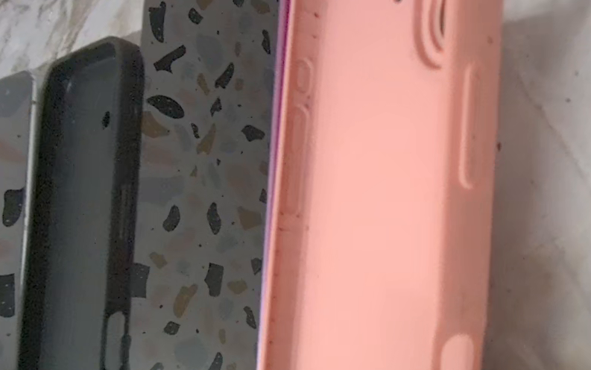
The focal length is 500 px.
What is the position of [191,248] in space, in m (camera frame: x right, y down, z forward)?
(-0.029, 0.019, 0.166)

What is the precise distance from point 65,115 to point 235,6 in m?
0.11

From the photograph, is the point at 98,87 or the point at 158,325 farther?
the point at 98,87

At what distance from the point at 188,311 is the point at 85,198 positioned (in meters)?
0.07

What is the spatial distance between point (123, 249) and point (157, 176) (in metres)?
0.03

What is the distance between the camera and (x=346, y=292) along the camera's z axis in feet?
0.39

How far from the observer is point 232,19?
0.16 m

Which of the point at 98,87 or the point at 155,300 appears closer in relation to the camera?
the point at 155,300

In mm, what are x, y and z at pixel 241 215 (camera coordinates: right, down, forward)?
(-13, 9, 153)

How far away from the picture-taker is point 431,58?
0.10 metres

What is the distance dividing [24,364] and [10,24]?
0.17 m

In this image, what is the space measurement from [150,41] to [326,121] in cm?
8.0

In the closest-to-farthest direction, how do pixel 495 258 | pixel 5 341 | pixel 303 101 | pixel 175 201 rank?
pixel 495 258 → pixel 303 101 → pixel 175 201 → pixel 5 341

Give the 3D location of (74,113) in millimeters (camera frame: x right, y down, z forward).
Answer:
(-80, -24, 233)

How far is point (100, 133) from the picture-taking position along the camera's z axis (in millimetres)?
212

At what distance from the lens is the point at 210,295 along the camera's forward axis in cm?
15.9

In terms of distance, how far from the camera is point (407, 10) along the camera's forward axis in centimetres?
10.8

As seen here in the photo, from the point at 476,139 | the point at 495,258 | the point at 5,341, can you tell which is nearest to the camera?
the point at 476,139

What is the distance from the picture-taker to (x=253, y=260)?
148mm

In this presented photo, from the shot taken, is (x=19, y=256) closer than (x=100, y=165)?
No

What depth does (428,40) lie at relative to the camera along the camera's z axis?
0.327 feet

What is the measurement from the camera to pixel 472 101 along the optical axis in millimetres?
77

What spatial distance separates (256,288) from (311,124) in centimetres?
4.4
